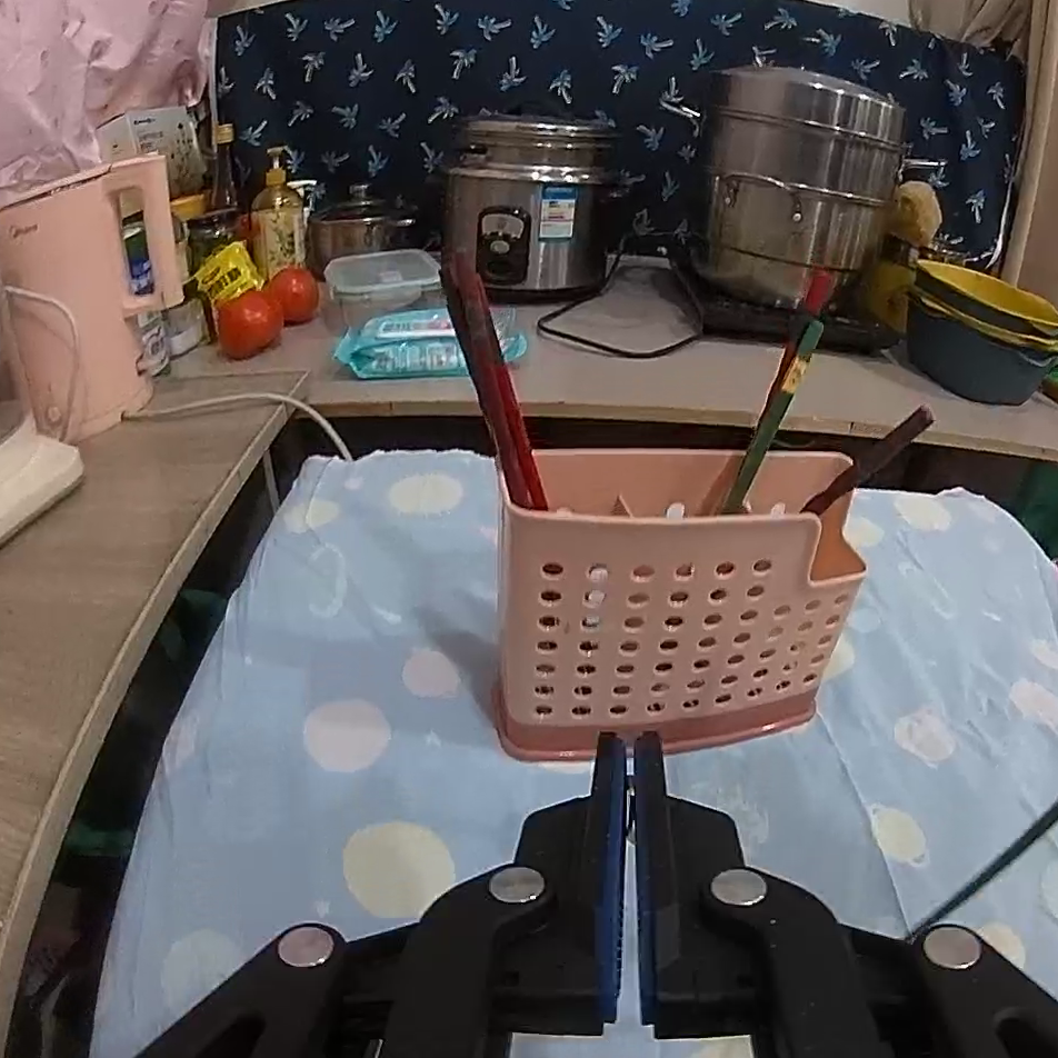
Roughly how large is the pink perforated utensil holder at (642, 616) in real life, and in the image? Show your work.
True span ≈ 15.9 cm
Edges: (679, 750), (683, 451)
Span in the image = √((683 − 679)² + (750 − 451)²) = 299 px
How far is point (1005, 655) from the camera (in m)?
0.456
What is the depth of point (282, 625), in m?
0.391
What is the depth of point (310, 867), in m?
0.276
